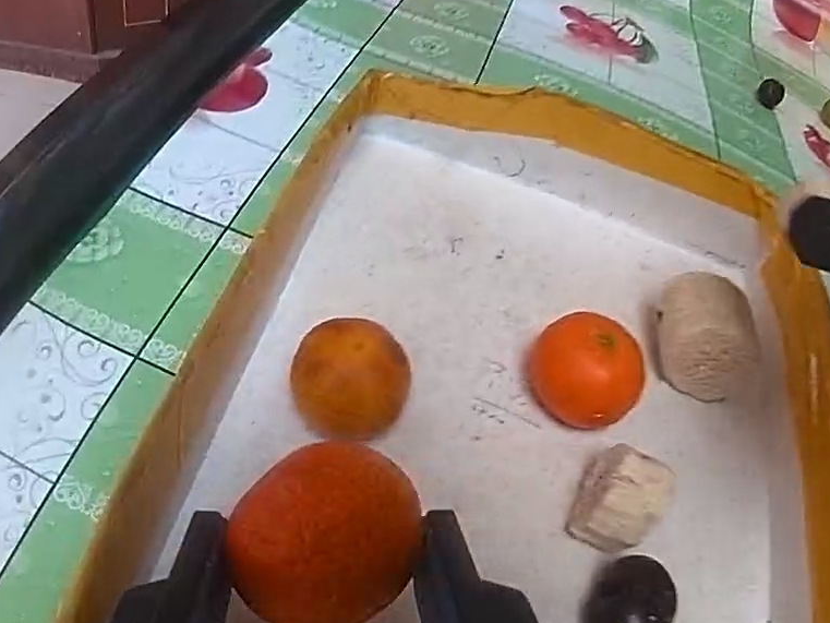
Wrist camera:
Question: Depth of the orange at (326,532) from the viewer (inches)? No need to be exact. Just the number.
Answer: 4

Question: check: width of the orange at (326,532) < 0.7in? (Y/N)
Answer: N.

